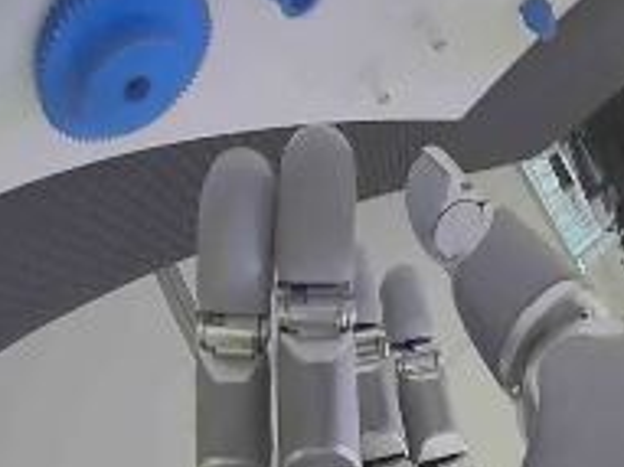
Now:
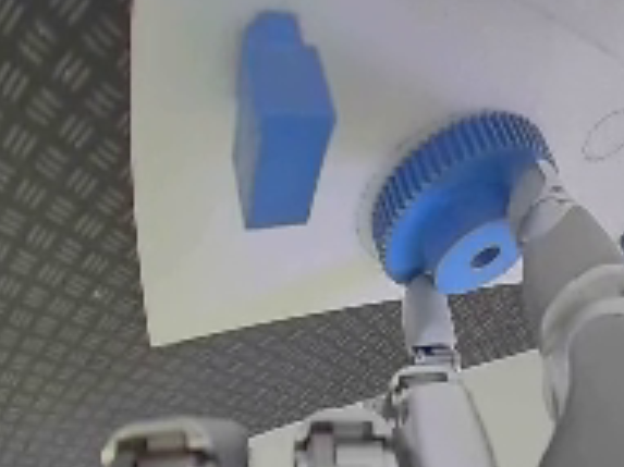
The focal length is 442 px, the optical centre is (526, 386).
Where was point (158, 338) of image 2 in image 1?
out of view
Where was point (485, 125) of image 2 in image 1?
out of view
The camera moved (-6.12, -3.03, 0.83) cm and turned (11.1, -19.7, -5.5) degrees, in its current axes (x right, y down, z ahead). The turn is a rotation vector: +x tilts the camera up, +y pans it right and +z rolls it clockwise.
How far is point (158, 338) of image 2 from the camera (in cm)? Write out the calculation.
Same point in image 1: out of view, so can't triangulate
Depth by eye ≈ 11.1 cm
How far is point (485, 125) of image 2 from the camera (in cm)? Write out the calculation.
Same point in image 1: out of view, so can't triangulate
Depth by eye ≈ 10.9 cm
